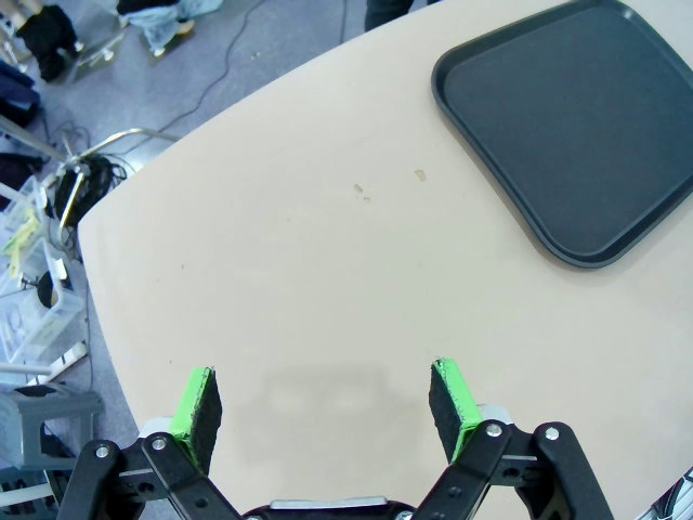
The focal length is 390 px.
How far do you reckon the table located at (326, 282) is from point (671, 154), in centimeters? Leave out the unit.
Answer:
38
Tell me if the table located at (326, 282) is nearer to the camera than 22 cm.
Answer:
no
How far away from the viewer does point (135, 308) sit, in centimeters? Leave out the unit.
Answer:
36
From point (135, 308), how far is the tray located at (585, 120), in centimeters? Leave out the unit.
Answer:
49
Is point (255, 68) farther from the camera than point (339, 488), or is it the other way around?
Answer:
point (255, 68)
